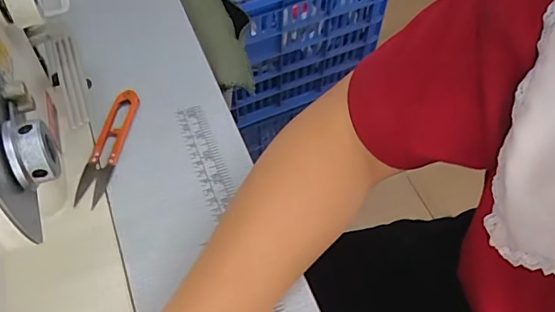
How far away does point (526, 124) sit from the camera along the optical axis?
0.258m

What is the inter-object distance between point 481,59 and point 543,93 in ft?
0.138

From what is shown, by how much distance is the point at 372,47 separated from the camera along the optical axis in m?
1.026

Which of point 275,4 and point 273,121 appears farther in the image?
point 273,121

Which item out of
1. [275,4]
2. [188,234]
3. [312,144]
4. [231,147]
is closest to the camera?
[312,144]

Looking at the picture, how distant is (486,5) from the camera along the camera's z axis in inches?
10.58

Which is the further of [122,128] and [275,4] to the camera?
[275,4]

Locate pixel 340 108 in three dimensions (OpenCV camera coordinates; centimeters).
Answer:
(4.7, -3.6, 36.0)

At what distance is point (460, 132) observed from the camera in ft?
1.000

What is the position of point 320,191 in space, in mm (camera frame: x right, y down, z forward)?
(31, 25, 346)

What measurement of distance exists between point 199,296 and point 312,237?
0.291 ft

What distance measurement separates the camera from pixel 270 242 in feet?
1.069

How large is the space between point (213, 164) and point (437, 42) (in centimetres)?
21.2

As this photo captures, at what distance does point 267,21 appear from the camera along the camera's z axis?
2.952ft

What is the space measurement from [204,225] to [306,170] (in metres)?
0.105

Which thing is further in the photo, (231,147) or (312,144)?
(231,147)

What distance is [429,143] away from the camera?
316 millimetres

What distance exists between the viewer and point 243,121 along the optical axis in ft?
3.320

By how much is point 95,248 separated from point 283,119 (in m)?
0.744

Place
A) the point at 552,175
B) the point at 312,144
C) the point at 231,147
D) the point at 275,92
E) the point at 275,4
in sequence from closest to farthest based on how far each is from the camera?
the point at 552,175 < the point at 312,144 < the point at 231,147 < the point at 275,4 < the point at 275,92

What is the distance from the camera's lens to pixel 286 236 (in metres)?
0.331

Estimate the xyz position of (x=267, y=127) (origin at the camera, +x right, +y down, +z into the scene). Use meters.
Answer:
(-0.023, -0.063, 1.068)

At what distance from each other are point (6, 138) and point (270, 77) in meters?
0.729
